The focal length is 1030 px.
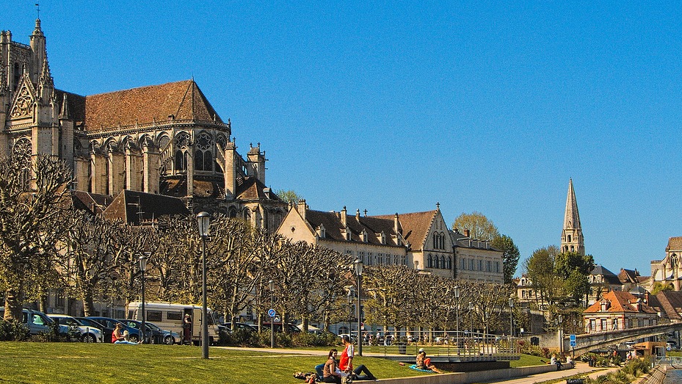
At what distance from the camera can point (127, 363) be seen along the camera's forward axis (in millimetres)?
24858

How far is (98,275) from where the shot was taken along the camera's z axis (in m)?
67.2

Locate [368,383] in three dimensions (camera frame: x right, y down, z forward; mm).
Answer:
(769, 5417, 29074)

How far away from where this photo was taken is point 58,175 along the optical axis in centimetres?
5468

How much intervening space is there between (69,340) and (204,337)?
44.0ft

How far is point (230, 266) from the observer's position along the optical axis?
68295mm

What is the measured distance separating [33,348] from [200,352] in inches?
304

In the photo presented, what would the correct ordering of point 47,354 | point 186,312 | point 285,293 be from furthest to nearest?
point 285,293, point 186,312, point 47,354

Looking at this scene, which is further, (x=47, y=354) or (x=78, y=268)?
(x=78, y=268)

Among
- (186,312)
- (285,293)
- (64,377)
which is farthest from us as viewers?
(285,293)

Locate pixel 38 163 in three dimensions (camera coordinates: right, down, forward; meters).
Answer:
(-15.92, -1.51, 54.64)

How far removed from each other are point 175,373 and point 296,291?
4831 cm

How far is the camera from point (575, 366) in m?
79.2

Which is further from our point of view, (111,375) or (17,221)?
(17,221)

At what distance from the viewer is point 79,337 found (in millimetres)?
46125

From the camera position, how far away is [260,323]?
70.9 m

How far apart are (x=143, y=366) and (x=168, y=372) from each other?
0.91 meters

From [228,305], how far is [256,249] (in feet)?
32.9

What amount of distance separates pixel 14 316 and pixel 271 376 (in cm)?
2310

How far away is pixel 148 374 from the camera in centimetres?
2310

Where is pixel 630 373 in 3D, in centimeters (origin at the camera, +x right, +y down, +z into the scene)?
(1754, 1100, 6193)

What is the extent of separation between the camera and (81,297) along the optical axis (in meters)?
65.6

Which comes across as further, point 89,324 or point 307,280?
point 307,280
